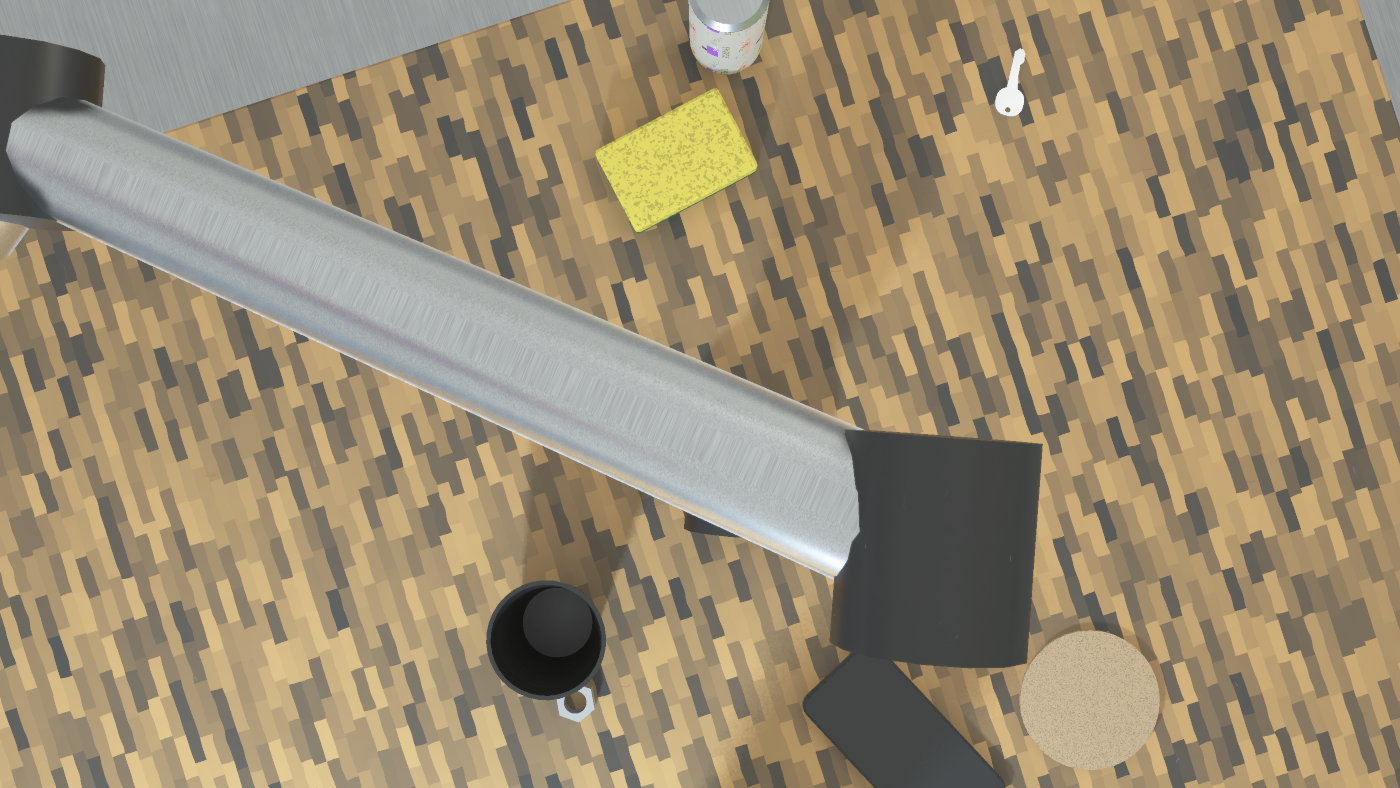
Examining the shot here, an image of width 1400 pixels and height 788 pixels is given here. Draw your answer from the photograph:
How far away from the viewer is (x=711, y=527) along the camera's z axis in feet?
3.19

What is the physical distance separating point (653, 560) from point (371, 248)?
52.7cm

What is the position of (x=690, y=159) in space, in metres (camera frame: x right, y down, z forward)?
(-0.007, -0.168, 1.076)

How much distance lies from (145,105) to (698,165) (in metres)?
1.16

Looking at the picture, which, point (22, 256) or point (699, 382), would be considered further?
point (22, 256)

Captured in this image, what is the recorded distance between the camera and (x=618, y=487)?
1100mm

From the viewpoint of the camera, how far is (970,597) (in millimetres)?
520

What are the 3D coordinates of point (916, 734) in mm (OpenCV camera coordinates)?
(157, 247, 1091)

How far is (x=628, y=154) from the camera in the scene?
42.35 inches

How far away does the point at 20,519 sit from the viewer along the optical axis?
1100 millimetres

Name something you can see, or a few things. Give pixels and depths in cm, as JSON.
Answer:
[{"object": "nut", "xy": [580, 712], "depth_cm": 108.6}, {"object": "cup", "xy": [546, 640], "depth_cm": 109.5}]

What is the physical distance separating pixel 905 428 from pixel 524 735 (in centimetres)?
35.8

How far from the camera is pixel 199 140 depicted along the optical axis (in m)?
1.10

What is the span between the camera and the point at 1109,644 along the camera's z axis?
109.5 cm

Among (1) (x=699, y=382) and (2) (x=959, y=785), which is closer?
(1) (x=699, y=382)

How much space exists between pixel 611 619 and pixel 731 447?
1.867 feet

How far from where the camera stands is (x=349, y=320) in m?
0.61
